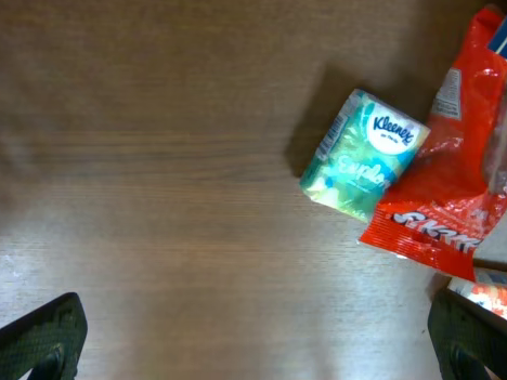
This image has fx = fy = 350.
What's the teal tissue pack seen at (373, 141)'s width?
Something like 5.4 cm.
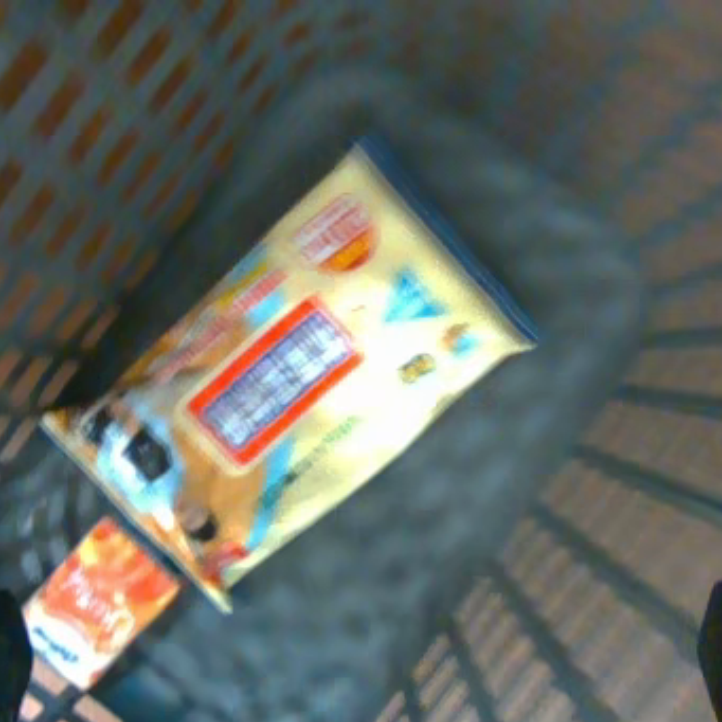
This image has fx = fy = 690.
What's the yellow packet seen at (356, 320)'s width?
Something like 12.1 cm.
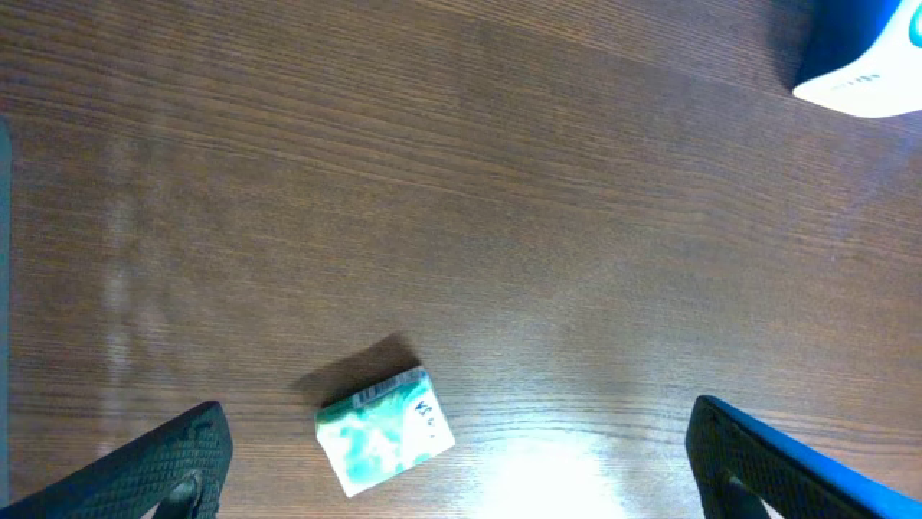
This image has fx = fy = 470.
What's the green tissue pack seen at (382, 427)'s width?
Something like 7.2 cm.
